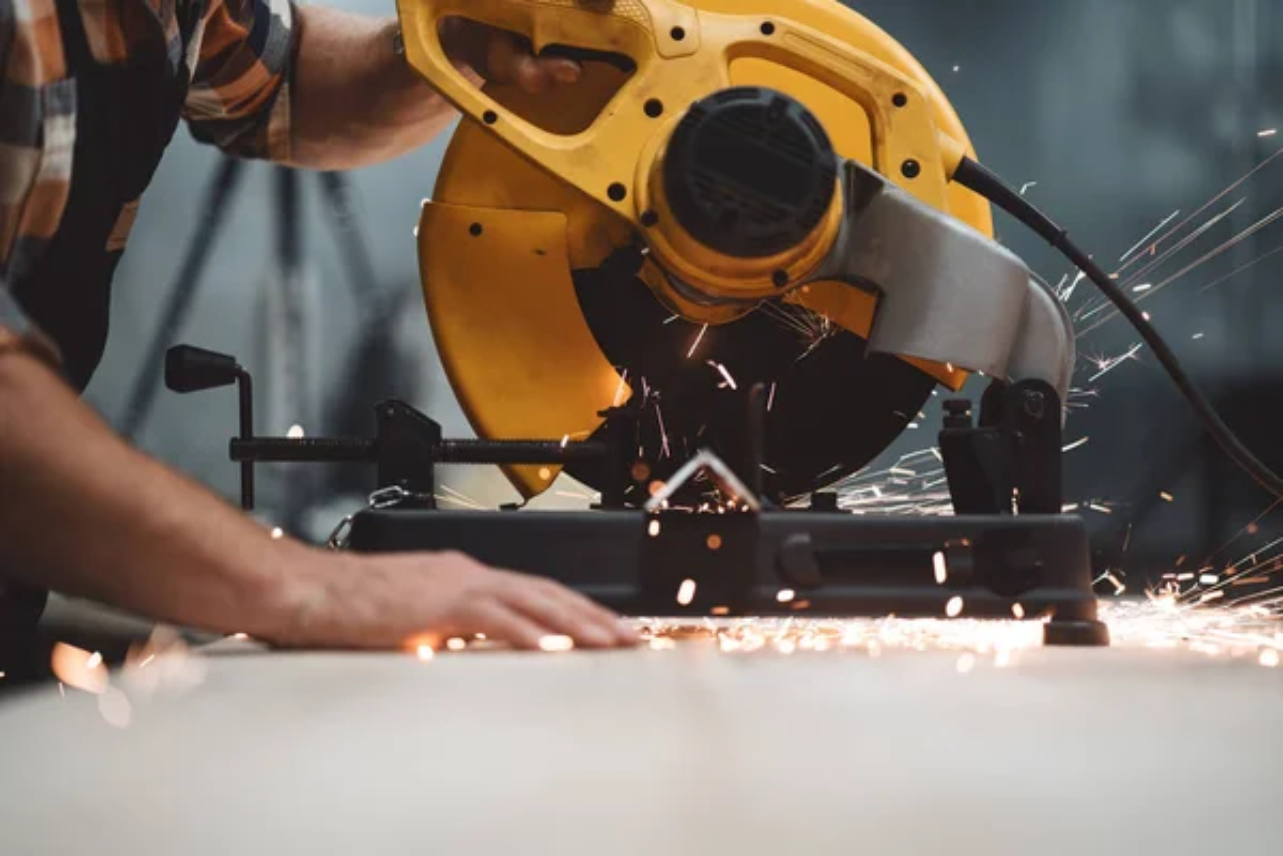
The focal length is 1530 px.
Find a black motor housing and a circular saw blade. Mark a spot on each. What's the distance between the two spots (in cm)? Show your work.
Black motor housing: at (749, 172), depth ≈ 83.8 cm
Circular saw blade: at (738, 358), depth ≈ 97.1 cm
Difference in the image plane ≈ 9.6 cm
Depth difference = 97.1 - 83.8 = 13.3 cm
Total distance = √(difference in the image plane² + depth difference²) = √(9.6² + 13.3²) = 16.4 cm
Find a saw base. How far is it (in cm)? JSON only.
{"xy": [730, 514], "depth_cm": 82.7}
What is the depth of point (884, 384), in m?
0.99
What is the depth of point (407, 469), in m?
0.88
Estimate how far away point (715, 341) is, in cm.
96.8
